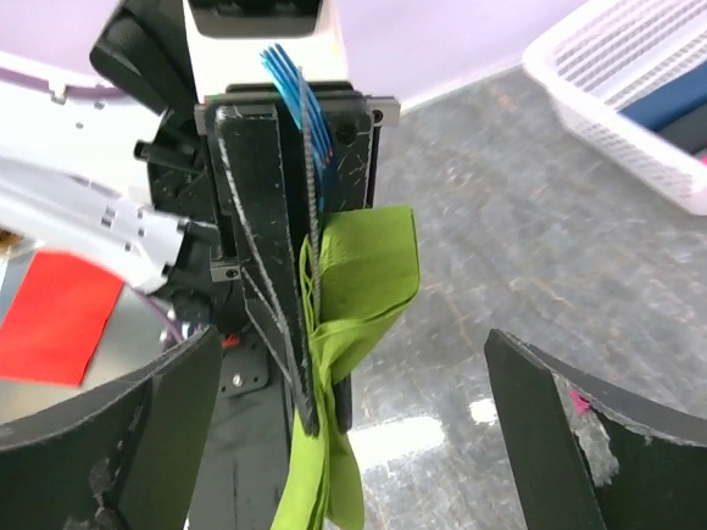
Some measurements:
What's the distance to the spot at (92, 321) from the camera position? 65.7 cm
In this image, which is closer: the spot at (653, 190) or the spot at (143, 150)? the spot at (143, 150)
Depth reading at the spot at (294, 526)? 18.1 cm
I wonder if the spot at (33, 379) is further away from the camera than the spot at (285, 325). Return a boolean. true
